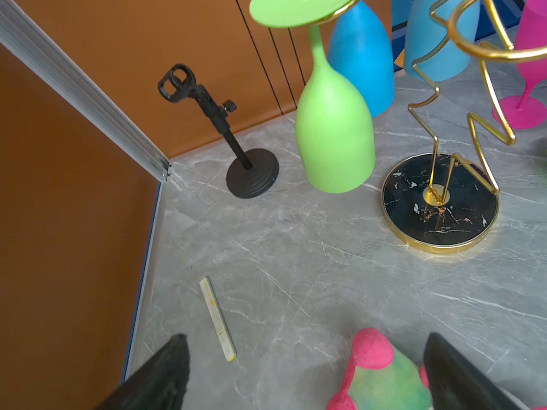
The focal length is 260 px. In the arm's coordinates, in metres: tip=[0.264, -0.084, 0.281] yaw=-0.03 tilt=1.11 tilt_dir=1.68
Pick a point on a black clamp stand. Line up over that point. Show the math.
Black clamp stand: pixel (253, 170)
Where the gripper would land: (359, 383)
Error right in the picture ≈ -0.169 m
Error up in the picture ≈ 0.332 m
Picture right, in the arm's axes = (cos(yaw), sin(yaw)) = (cos(-0.03), sin(-0.03)) = (1.000, -0.030)
Picture up, in the arm's axes = (-sin(yaw), cos(yaw)) = (0.030, 1.000)
Move = error right · picture right + error up · picture up = -0.169 · (1.000, -0.030) + 0.332 · (0.030, 1.000) = (-0.159, 0.337) m
New position = tip + move = (0.264, -0.084) + (-0.159, 0.337) = (0.105, 0.253) m
Length of the move = √((-0.159)² + 0.337²) = 0.373 m
Lined up already (within 0.02 m)? 0.373 ≥ 0.02, so no
